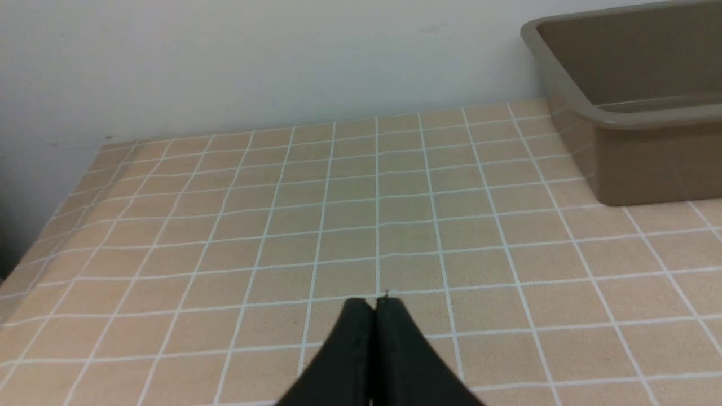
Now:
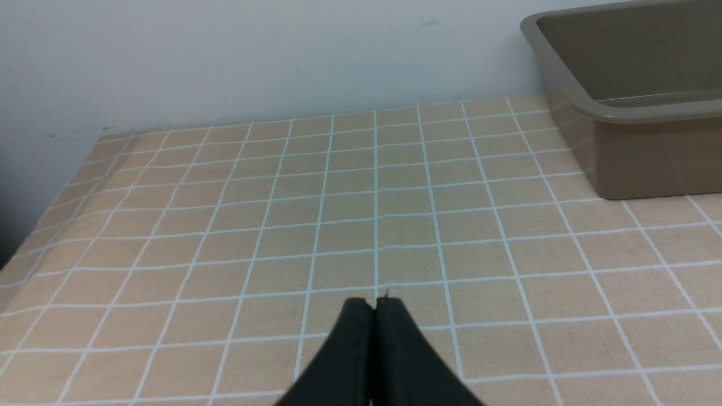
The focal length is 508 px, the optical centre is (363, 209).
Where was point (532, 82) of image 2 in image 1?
[533, 87]
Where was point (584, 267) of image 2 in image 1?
[585, 274]
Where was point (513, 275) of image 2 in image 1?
[514, 282]
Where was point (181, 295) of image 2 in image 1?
[184, 305]
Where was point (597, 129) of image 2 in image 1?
[597, 135]
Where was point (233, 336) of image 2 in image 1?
[235, 345]
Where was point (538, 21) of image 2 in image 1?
[538, 27]
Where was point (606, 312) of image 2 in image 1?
[607, 319]
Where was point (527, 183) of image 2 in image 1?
[527, 189]
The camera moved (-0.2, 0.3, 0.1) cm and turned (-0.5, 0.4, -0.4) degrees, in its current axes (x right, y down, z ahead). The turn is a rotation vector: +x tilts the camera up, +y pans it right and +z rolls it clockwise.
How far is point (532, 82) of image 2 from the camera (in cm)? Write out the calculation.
Match in image 1: (533, 87)
Lens distortion: small
Corrected for the turn = (533, 87) rotated by (0.5, -0.4, 0.4) degrees = (530, 84)
Parallax in x = 530 - 532 = -2 px, too small to triangulate
Estimated depth ≈ 55.4 cm
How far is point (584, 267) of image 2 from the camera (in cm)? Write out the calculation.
Match in image 1: (585, 274)
Lens distortion: small
Corrected for the turn = (585, 274) rotated by (0.5, -0.4, 0.4) degrees = (580, 271)
Parallax in x = 580 - 584 = -4 px, too small to triangulate
Estimated depth ≈ 34.3 cm
